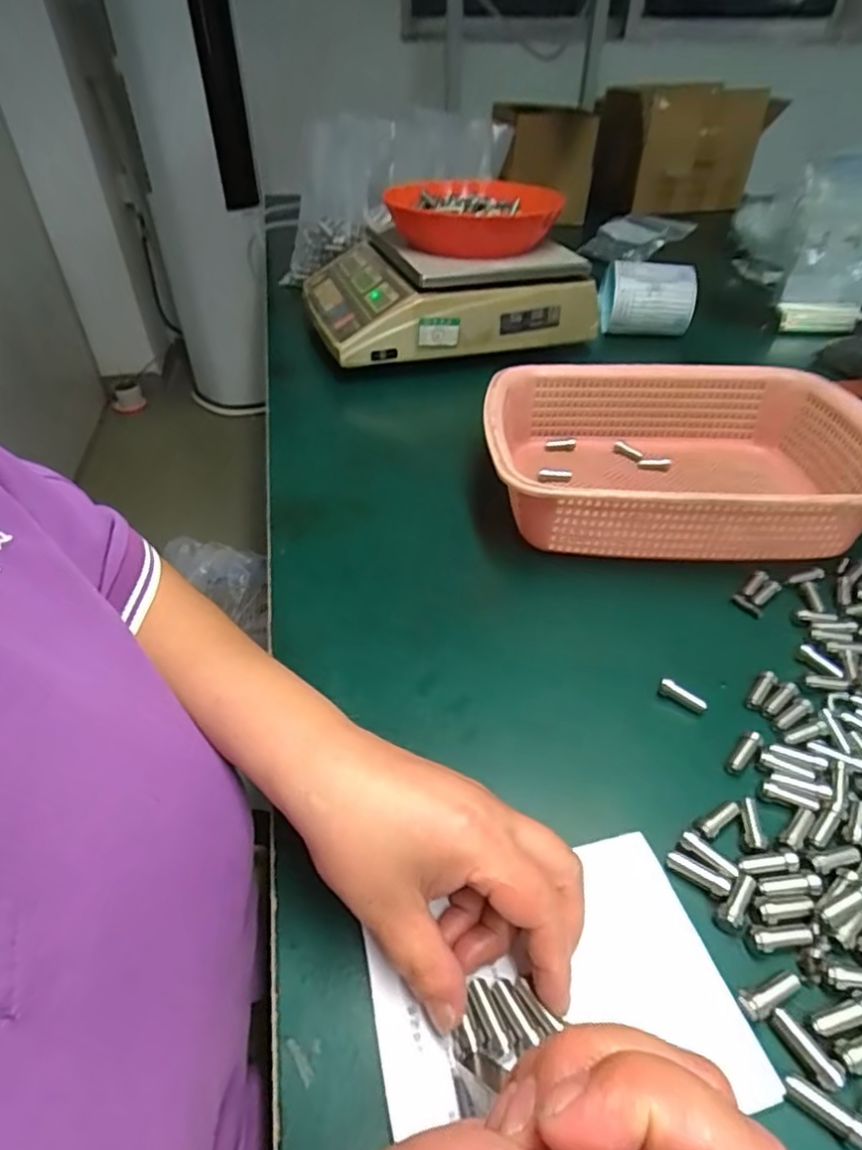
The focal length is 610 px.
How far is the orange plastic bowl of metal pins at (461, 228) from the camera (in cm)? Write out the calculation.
Opposite edges: (383, 204), (564, 204)
Physical size ≈ 22.5 cm
Size in the image = 564 - 383 = 181 px
Depth = focal length × physical size / size in the image = 610 × 22.5 / 181 = 75.8 cm
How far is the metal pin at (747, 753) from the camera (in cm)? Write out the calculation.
Opposite edges: (756, 731), (732, 775)
Physical size ≈ 2.7 cm
Size in the image = √((756 - 732)² + (775 - 731)²) = 50 px
Depth = focal length × physical size / size in the image = 610 × 2.7 / 50 = 32.9 cm
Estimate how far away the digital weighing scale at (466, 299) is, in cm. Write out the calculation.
Opposite edges: (305, 306), (592, 277)
Physical size ≈ 38.5 cm
Size in the image = √((592 - 305)² + (306 - 277)²) = 288 px
Depth = focal length × physical size / size in the image = 610 × 38.5 / 288 = 81.5 cm
